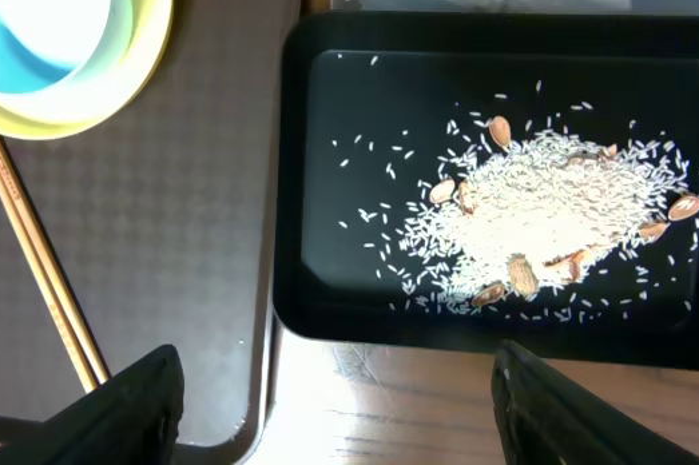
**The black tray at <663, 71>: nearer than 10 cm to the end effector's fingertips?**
no

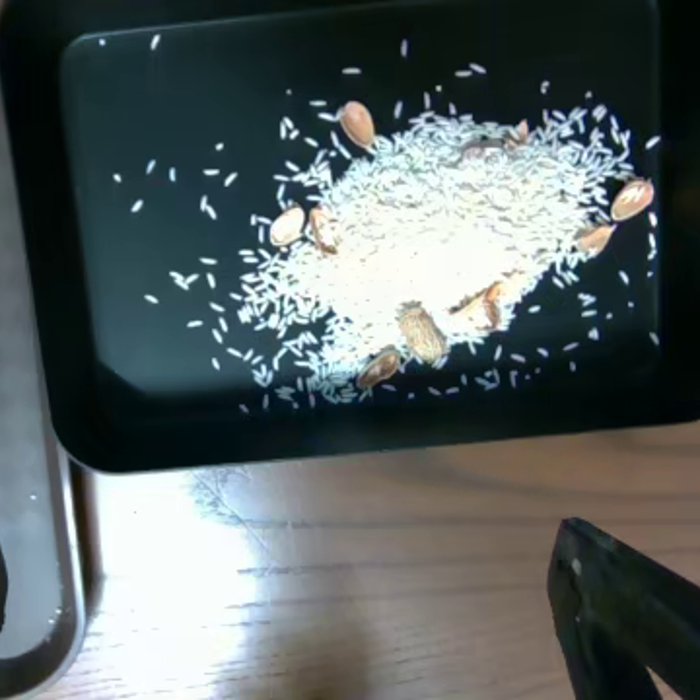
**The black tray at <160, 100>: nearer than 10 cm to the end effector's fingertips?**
no

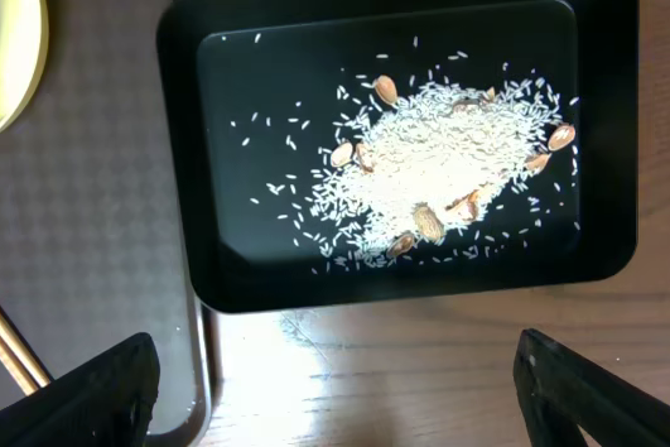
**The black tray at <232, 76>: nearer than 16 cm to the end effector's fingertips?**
no

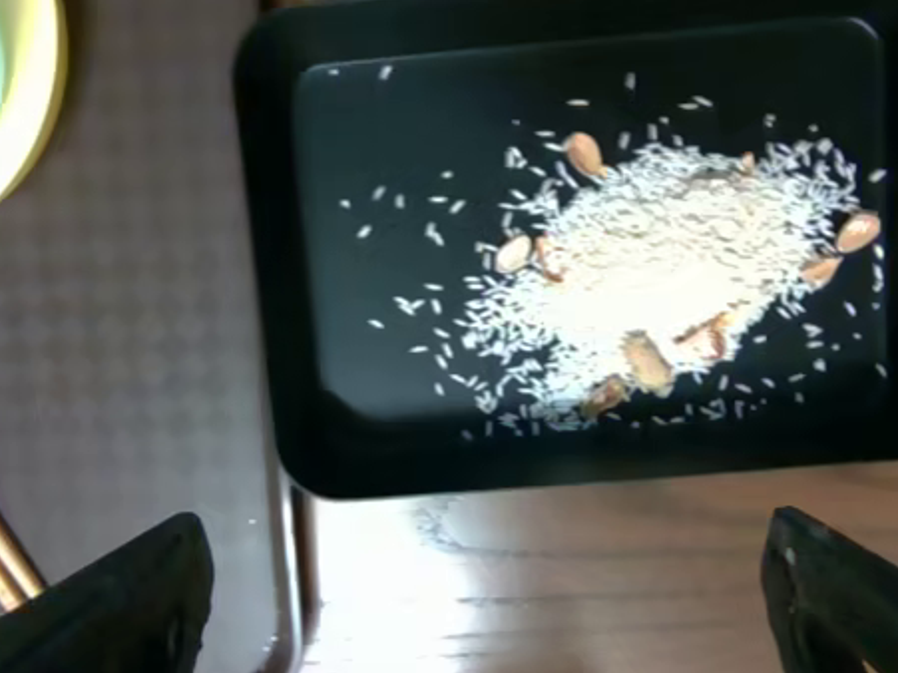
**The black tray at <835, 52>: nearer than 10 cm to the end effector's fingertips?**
no

